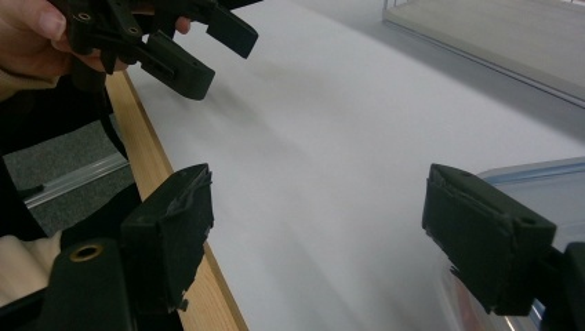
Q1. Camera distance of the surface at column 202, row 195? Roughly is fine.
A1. 87 mm.

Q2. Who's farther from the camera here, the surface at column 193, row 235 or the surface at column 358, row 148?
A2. The surface at column 358, row 148.

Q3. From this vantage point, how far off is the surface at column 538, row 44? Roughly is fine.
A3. 290 mm.

